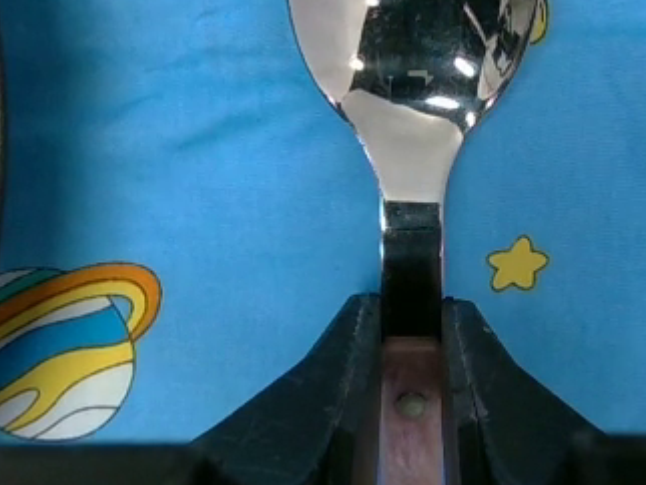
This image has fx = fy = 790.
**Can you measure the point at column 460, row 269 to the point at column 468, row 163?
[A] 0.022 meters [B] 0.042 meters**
[A] 0.022 meters

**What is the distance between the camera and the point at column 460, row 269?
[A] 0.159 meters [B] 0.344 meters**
[A] 0.159 meters

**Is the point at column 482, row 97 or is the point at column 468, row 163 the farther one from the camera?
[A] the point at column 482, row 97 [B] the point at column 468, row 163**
[B] the point at column 468, row 163

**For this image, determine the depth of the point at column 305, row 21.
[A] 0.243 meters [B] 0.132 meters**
[B] 0.132 meters

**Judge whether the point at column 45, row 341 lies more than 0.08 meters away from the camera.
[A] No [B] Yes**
[B] Yes

